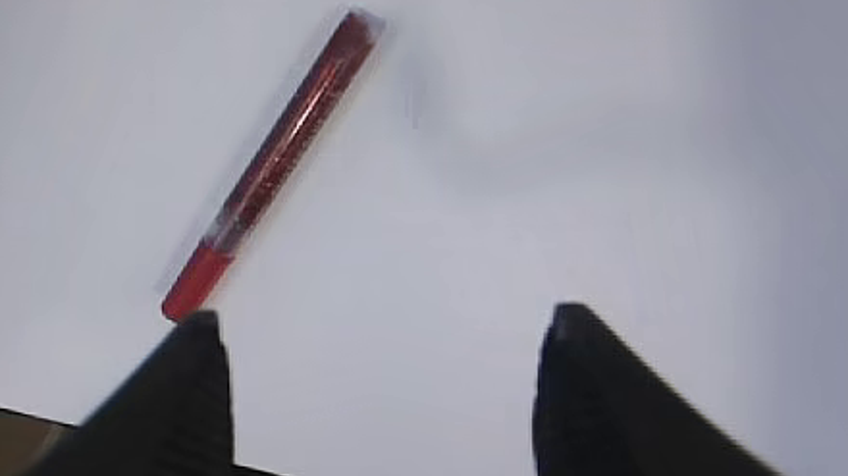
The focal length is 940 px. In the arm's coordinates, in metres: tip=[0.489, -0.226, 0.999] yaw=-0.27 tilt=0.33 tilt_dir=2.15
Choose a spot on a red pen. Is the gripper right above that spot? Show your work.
Red pen: pixel (276, 166)
Going straight down, the gripper lands at: (518, 87)
Gap right in the image ≈ -0.082 m
Gap up in the image ≈ -0.029 m
Image right, in the arm's axes = (cos(yaw), sin(yaw)) = (cos(-0.27), sin(-0.27)) = (0.964, -0.267)
Image up, in the arm's axes = (-sin(yaw), cos(yaw)) = (0.267, 0.964)
Move = gap right * image right + gap up * image up = -0.082 * (0.964, -0.267) + (-0.029) * (0.267, 0.964) = (-0.087, -0.006) m
New position = tip + move = (0.489, -0.226) + (-0.087, -0.006) = (0.402, -0.232) m
Length of the move = sqrt((-0.087)^2 + (-0.006)^2) = 0.087 m
Lined up (within 0.02 m)? 0.087 >= 0.02, so no
